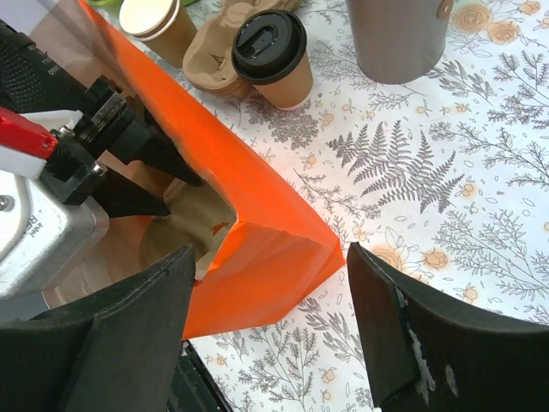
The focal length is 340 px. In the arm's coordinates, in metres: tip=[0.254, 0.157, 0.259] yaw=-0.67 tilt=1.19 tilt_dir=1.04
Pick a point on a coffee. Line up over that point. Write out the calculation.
Coffee: pixel (269, 46)
Where the gripper would land: (350, 287)
Offset right in the picture ~ -0.054 m
Offset up in the picture ~ 0.249 m
Picture right, in the arm's axes = (cos(yaw), sin(yaw)) = (cos(-0.67), sin(-0.67)) = (0.784, -0.621)
Picture up, in the arm's axes = (-sin(yaw), cos(yaw)) = (0.621, 0.784)
Move = offset right * picture right + offset up * picture up = -0.054 * (0.784, -0.621) + 0.249 * (0.621, 0.784) = (0.112, 0.229) m
Goal = tip + move = (0.254, 0.157) + (0.112, 0.229) = (0.366, 0.386) m
Length of the move = sqrt(0.112**2 + 0.229**2) = 0.255 m
Lined up to begin with (within 0.02 m)? 0.255 >= 0.02, so no
